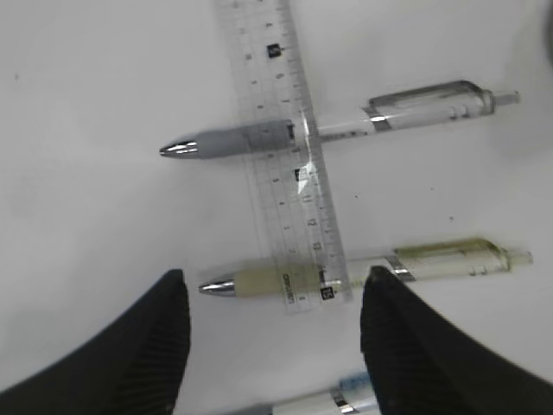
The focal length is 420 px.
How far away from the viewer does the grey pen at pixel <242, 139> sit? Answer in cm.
~17.6 cm

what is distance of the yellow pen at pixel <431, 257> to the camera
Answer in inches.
~7.5 in

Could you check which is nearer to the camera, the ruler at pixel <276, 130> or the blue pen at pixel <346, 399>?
the ruler

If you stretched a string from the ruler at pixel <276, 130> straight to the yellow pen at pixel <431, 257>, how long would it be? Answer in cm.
~9.0 cm

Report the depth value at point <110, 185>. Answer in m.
~0.187 m

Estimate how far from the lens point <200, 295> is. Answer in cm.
~19.9 cm

